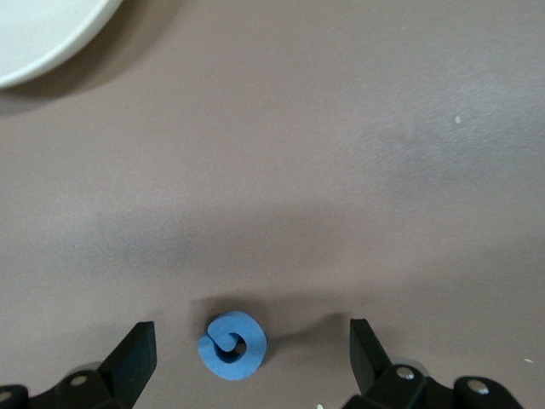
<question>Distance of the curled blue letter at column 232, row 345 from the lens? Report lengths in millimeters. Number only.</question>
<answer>159</answer>
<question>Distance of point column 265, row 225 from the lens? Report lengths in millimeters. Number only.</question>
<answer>161</answer>
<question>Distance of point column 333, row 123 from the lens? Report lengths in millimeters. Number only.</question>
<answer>154</answer>
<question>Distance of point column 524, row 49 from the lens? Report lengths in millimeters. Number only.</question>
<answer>141</answer>
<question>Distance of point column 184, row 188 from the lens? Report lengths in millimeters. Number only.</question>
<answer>165</answer>
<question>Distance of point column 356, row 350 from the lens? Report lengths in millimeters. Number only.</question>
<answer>134</answer>
